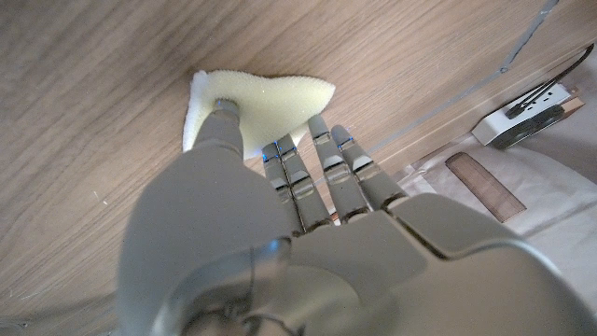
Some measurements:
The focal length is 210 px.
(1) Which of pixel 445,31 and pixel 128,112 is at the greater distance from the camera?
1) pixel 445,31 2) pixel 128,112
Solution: 1)
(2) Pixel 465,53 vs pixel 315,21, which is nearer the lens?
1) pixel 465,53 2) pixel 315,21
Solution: 2)
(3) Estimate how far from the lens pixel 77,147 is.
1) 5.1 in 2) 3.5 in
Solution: 1)
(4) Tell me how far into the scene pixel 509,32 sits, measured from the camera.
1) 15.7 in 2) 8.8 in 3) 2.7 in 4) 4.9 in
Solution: 2)
